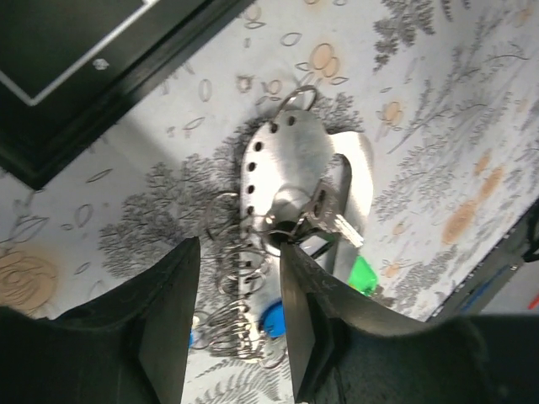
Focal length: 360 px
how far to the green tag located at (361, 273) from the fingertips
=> Approx. 12.3 cm.
